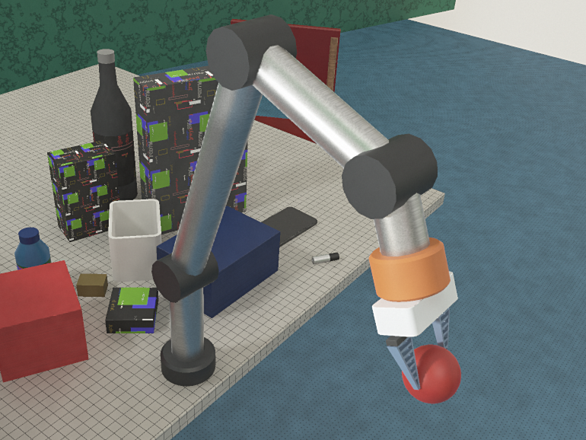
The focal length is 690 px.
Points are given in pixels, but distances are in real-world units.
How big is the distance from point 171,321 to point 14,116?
38.78 inches

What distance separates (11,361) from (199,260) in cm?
32.1

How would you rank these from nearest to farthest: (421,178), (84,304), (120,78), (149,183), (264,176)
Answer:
1. (421,178)
2. (84,304)
3. (149,183)
4. (264,176)
5. (120,78)

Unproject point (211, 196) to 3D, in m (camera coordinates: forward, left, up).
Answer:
(0.782, 0.093, 0.027)

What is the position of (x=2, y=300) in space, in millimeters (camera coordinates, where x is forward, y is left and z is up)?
(966, 409, -113)

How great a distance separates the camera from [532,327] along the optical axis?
251.7 cm

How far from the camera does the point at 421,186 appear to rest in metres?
0.615

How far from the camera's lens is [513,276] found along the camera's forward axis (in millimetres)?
2774

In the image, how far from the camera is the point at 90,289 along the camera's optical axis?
1.126 meters

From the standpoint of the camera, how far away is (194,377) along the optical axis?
38.24 inches

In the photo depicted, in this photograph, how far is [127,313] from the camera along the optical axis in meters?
1.063

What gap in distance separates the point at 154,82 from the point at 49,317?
1.412ft

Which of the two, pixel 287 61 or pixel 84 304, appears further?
pixel 84 304

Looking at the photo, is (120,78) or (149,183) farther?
(120,78)

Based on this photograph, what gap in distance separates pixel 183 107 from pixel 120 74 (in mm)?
849

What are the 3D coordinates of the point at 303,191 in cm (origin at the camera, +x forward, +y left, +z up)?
(146.2, -2.2, 6.1)

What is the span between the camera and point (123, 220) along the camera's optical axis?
123.8 centimetres

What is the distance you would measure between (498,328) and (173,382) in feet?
5.861

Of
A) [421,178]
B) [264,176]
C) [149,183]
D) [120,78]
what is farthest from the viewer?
[120,78]

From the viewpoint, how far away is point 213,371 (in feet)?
3.282

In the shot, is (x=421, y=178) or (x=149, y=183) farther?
(x=149, y=183)

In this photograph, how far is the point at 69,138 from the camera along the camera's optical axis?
160.5 cm

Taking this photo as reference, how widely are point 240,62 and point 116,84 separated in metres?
0.699
